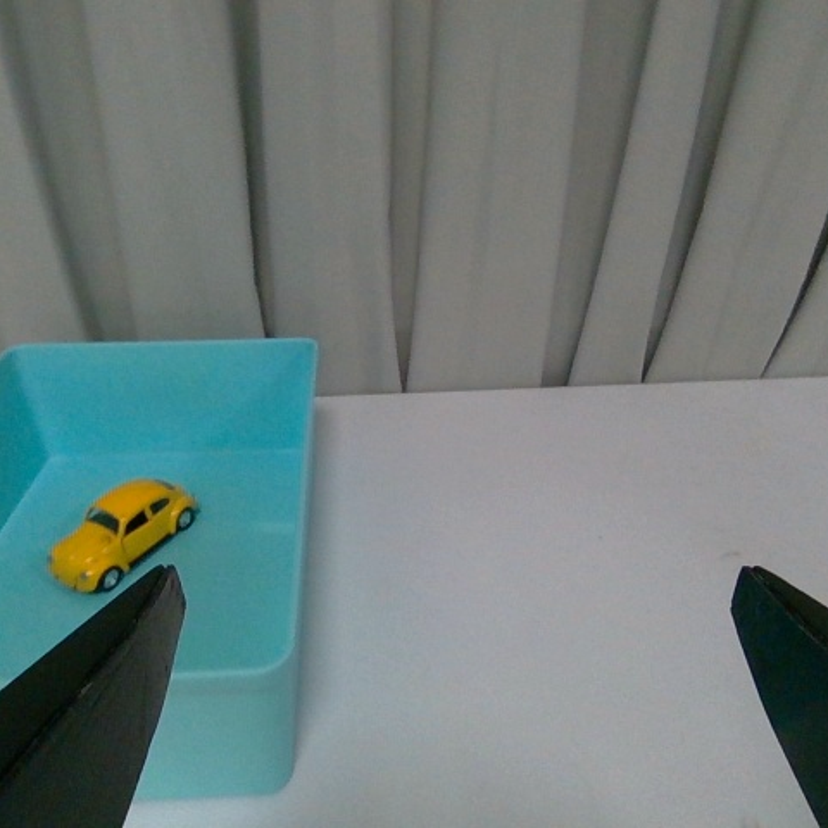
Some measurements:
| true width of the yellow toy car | 0.046 m |
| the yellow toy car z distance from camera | 0.444 m |
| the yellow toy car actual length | 0.091 m |
